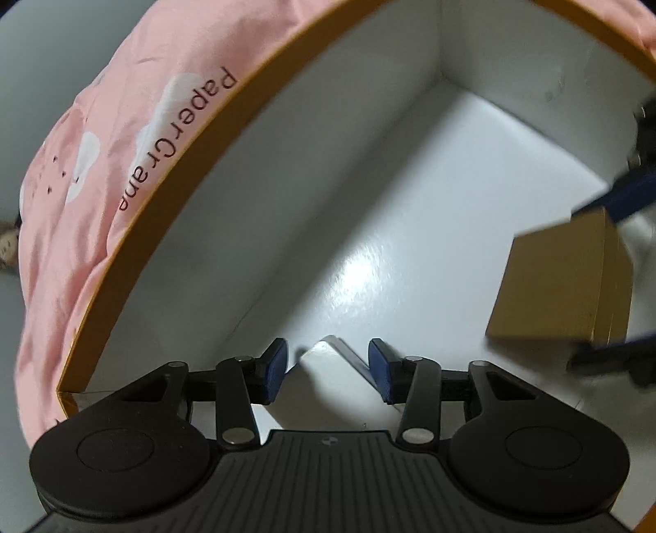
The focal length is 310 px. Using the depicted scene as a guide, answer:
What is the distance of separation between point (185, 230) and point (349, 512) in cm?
10.4

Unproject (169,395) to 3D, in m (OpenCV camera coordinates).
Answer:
(-0.047, 0.033, 0.069)

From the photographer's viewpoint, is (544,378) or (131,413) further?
(544,378)

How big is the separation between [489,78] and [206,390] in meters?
0.20

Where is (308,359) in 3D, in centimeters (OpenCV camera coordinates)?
(-1.6, 4.1, 14.7)

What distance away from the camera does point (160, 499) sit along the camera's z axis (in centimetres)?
3.5

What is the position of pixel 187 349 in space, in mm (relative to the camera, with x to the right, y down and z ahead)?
(-82, 39, 144)

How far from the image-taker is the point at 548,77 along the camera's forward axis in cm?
9.9

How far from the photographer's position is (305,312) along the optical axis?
161mm

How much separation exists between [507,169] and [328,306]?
130mm

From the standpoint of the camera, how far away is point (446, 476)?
4.7 cm

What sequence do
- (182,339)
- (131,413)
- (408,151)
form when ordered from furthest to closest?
(408,151) → (182,339) → (131,413)

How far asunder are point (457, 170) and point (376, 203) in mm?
51

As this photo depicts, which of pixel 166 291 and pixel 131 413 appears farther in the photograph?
pixel 166 291

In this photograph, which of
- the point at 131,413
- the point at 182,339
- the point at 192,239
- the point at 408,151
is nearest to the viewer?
the point at 131,413

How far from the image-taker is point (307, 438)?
61 mm

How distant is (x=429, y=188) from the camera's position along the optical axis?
0.16 meters

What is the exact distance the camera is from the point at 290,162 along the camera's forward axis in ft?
0.41

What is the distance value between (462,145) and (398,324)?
0.363ft

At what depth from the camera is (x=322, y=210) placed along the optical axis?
16.8 cm

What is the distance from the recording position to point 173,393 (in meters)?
0.07

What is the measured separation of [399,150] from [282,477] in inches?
6.68

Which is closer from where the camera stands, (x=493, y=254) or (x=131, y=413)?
(x=131, y=413)
